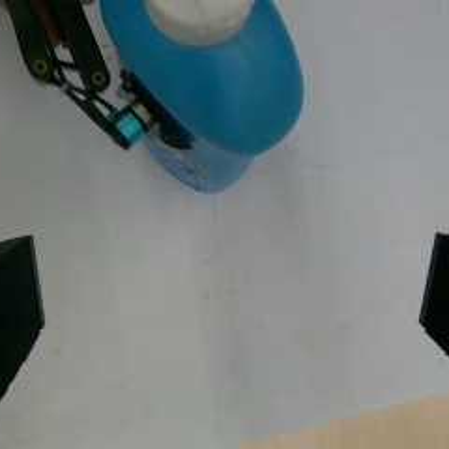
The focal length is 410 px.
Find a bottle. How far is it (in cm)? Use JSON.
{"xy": [212, 77], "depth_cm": 12.7}
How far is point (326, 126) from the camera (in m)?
0.32
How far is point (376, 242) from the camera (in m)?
0.31
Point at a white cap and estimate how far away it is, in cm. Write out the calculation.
Position in the image: (199, 23)
Edge pixels: (154, 23), (244, 23)
Span in the image = 244 - 154 = 90 px
Actual span: about 2.5 cm
Depth = focal length * actual span / span in the image = 410 * 2.5 / 90 = 11.4 cm
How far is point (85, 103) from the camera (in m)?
0.17
